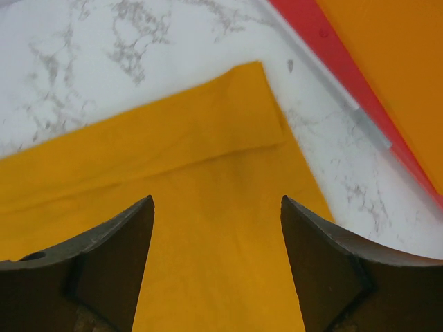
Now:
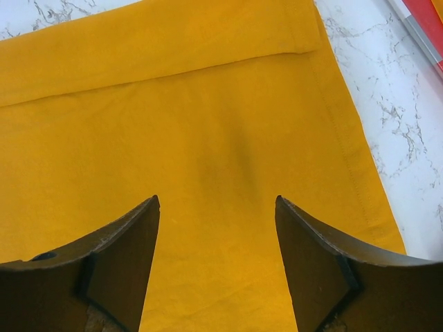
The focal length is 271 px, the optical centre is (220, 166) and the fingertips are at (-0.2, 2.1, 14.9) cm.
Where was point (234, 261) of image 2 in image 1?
out of view
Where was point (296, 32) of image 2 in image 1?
[261, 128]
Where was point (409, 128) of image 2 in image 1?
[373, 204]
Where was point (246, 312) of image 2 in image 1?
out of view
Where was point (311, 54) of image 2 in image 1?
[276, 146]
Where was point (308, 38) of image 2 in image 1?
[272, 133]
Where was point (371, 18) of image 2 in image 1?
[328, 106]
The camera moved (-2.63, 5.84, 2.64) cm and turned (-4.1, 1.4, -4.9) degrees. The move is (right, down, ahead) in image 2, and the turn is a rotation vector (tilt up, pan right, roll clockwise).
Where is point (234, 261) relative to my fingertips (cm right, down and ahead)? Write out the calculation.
In image 1: out of view, so can't triangulate
Depth ≈ 21.6 cm
Right of the camera = (x - centre x) * depth / focal length = (234 - 220) * 21.6 / 271 = 1.1 cm
Down from the camera = (y - centre y) * depth / focal length = (261 - 166) * 21.6 / 271 = 7.6 cm
From the fingertips = (right, down, depth) - fingertips = (1.1, 7.6, 21.6) - (-0.2, 2.1, 14.9) = (1.3, 5.5, 6.7) cm
Between the fingers? no
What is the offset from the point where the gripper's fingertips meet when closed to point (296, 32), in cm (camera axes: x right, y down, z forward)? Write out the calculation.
In image 1: (261, 128)
Lens distortion: small
Without the rotation = (261, 128) rotated by (4.1, -1.4, 4.9) degrees = (259, 112)
Shift in y = 112 - 32 = 80 px
Pixels from centre = 112 - 166 = -54 px
Depth = (focal length * move down - pixels from centre * move ahead) / shift = (271 * 5.84 - (-54) * 2.64) / 80 = (1582.64 - (-142.56)) / 80 = 1725.2 / 80 = 21.6 cm
Right of the camera = (x - centre x) * depth / focal length = (296 - 220) * 21.6 / 271 = 6.1 cm
Down from the camera = (y - centre y) * depth / focal length = (32 - 166) * 21.6 / 271 = -10.7 cm
From the fingertips = (right, down, depth) - fingertips = (6.1, -10.7, 21.6) - (-0.2, 2.1, 14.9) = (6.3, -12.8, 6.7) cm
Between the fingers? no
